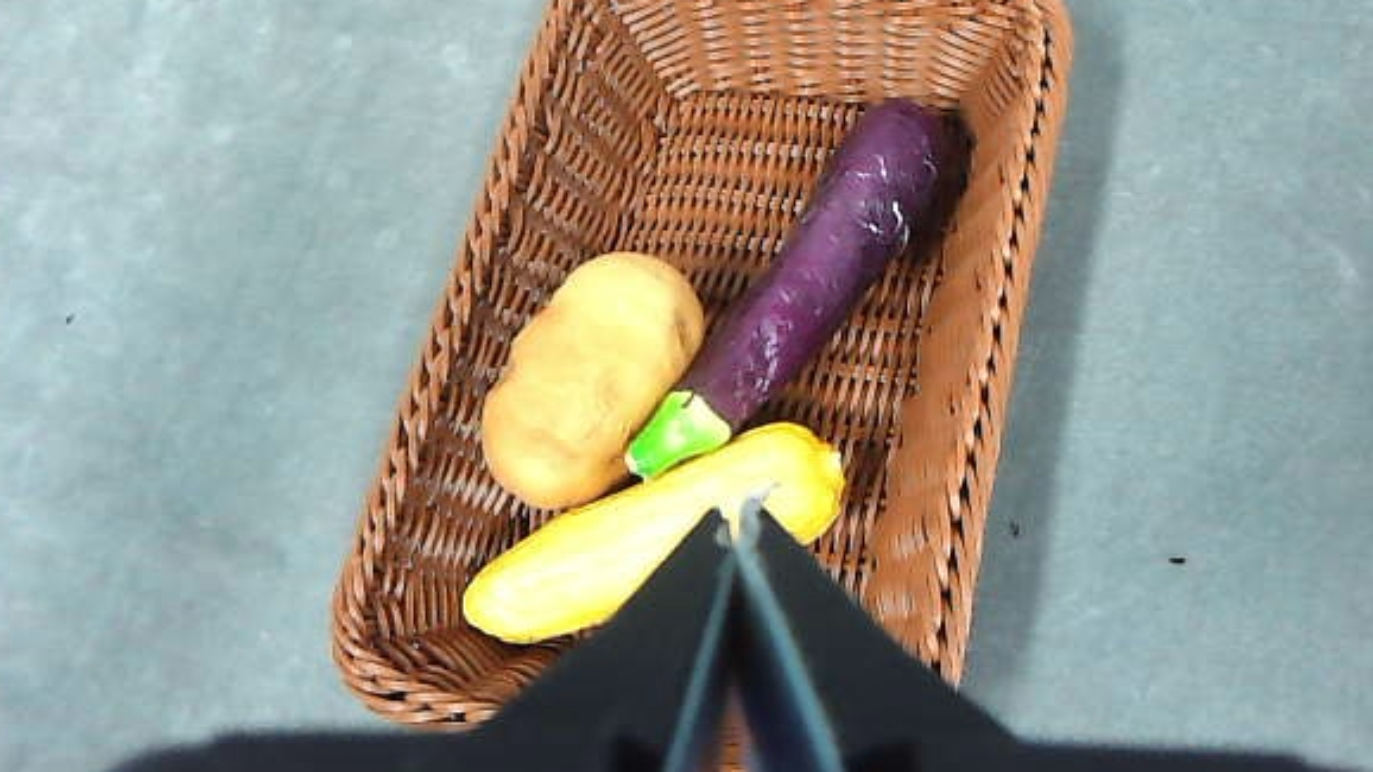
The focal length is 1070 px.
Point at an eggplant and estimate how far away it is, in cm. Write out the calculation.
Pixel: (825, 276)
Edge pixels: (697, 455), (939, 111)
Apparent span = √((939 − 697)² + (455 − 111)²) = 421 px
Real span ≈ 15.1 cm
Depth = focal length × real span ÷ apparent span = 1070 × 15.1 ÷ 421 = 38.4 cm
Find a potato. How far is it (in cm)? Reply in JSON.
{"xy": [592, 376], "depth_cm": 34.0}
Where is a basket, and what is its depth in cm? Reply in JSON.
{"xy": [685, 115], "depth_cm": 44.4}
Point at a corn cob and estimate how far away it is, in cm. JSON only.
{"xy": [616, 554], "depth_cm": 34.0}
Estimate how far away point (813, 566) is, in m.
0.110
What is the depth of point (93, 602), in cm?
41.9
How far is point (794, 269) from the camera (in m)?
0.352
